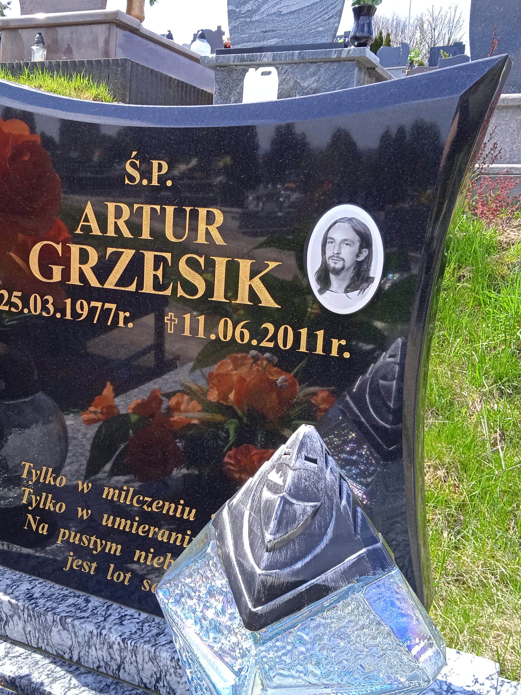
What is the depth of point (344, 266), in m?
0.77
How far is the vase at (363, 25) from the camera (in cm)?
441.7
